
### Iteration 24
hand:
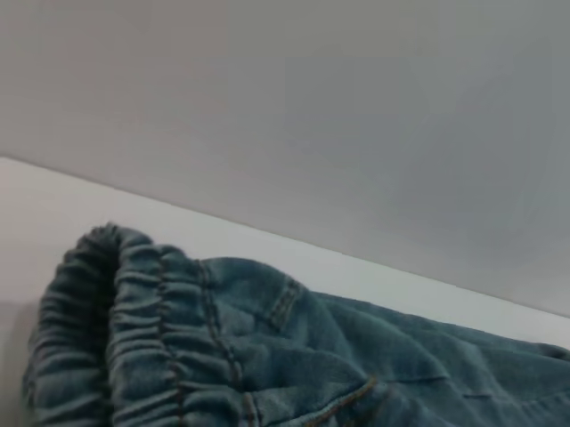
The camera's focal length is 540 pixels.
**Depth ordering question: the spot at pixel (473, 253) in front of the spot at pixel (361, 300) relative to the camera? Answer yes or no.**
no

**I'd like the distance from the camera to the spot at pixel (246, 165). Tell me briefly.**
Approximately 35.7 cm.

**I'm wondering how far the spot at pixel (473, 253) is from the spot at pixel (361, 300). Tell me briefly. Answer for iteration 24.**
I'd say 15.3 cm.

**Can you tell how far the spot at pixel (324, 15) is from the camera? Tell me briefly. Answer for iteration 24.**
I'd estimate 30.1 cm.


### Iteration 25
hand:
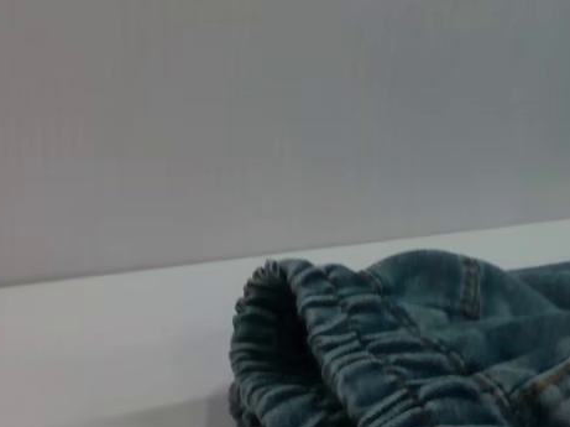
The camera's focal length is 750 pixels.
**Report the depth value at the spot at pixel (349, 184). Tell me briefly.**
About 41.8 cm from the camera.

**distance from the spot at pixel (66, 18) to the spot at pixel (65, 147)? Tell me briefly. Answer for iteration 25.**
roughly 5.9 cm

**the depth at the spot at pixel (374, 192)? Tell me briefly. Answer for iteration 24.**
40.6 cm from the camera.

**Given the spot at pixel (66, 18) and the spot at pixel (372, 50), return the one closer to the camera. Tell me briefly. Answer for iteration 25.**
Going with the spot at pixel (66, 18).

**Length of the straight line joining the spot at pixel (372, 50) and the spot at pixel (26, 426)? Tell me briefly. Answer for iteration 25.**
approx 23.9 cm

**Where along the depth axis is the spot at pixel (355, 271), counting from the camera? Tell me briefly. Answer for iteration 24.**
I'd estimate 43.2 cm.

